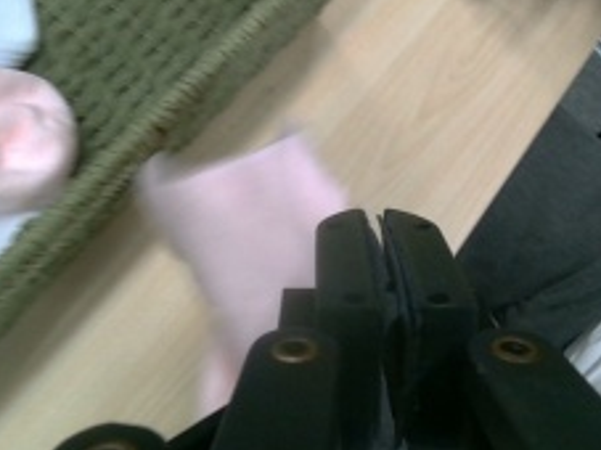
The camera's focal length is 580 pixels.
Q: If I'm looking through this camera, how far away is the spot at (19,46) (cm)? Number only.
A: 26.7
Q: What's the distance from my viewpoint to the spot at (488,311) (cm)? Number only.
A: 51.4
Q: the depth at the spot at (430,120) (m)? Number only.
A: 0.361
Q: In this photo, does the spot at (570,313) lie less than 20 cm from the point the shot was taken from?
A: No.
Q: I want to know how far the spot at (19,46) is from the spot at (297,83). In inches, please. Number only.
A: 5.6
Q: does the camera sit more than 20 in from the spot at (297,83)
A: No.
